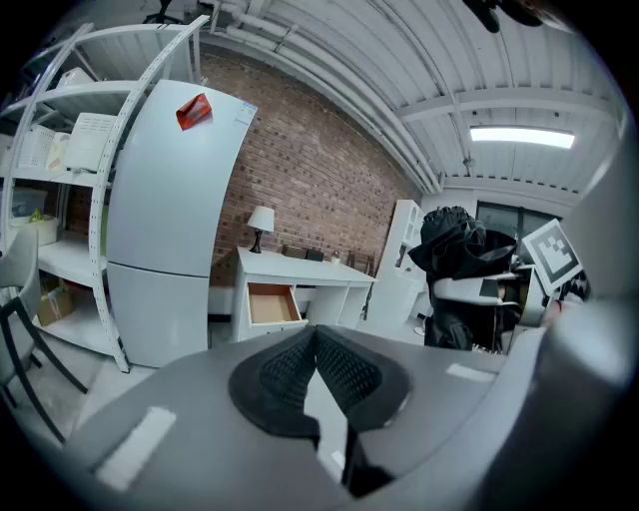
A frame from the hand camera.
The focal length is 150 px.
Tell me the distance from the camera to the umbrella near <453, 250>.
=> about 0.14 meters
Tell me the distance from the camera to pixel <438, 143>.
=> about 1.71 meters
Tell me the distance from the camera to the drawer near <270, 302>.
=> about 0.92 meters
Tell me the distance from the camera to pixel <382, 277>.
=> about 2.27 meters
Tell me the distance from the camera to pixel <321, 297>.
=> about 1.53 meters
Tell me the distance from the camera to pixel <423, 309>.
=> about 2.52 meters
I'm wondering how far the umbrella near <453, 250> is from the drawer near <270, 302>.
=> about 0.97 meters
